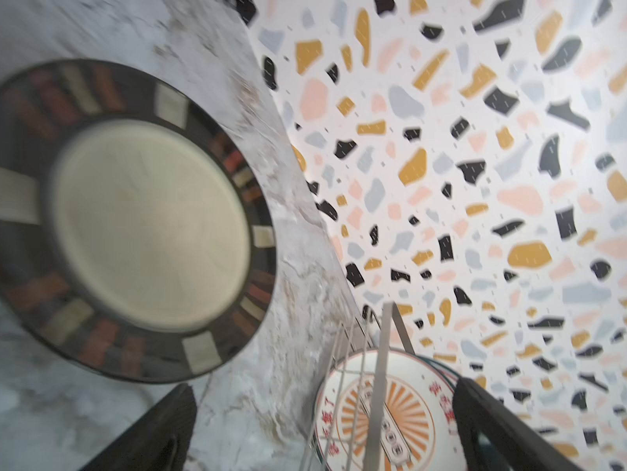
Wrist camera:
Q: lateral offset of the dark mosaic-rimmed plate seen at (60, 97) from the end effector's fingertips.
Estimate: 15.5 cm left.
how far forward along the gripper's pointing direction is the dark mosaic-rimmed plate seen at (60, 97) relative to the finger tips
Approximately 11.9 cm.
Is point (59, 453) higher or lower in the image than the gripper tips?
In the image, point (59, 453) appears lower than the gripper tips.
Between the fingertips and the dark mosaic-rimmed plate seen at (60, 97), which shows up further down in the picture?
The fingertips are further down in the picture.
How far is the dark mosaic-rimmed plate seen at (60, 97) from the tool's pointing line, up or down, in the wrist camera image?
Roughly 9.3 cm up.
